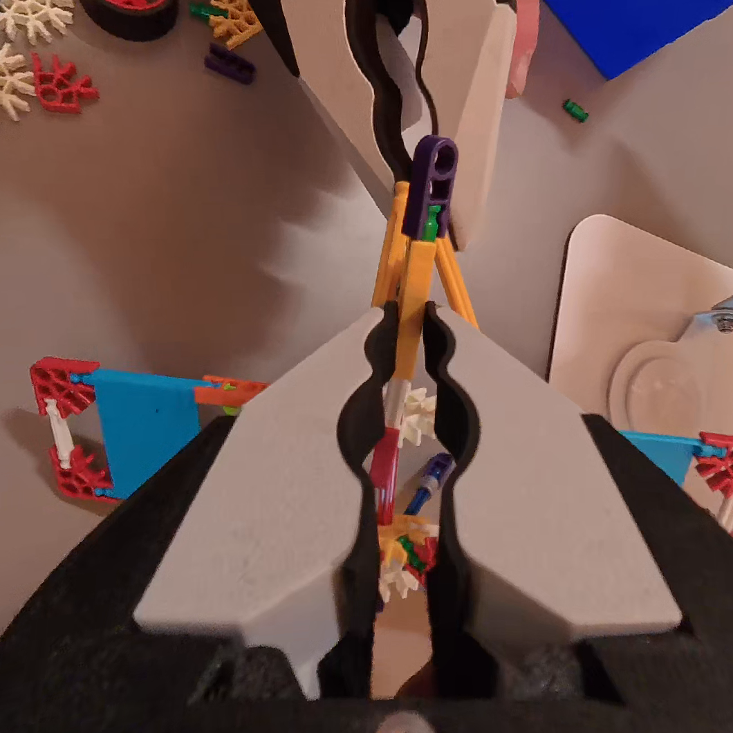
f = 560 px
**From where this photo was taken, how far away is point (62, 193)? No need to be exact.**
It's roughly 26 cm from the lens.

**Camera distance of point (681, 582)? No need to be exact.**
About 7 cm.

**what is distance of point (109, 558) to the camera
No need to be exact.**
It's roughly 7 cm from the lens.

**How far does the camera sit from point (429, 476)? No need to be exact.**
Somewhere near 25 cm.

**closer one? point (40, 243) / point (13, 640)**
Point (13, 640), by the look of it.

**What's the distance to point (661, 252) from the camera position? No need to be exact.**
Depth: 36 cm.

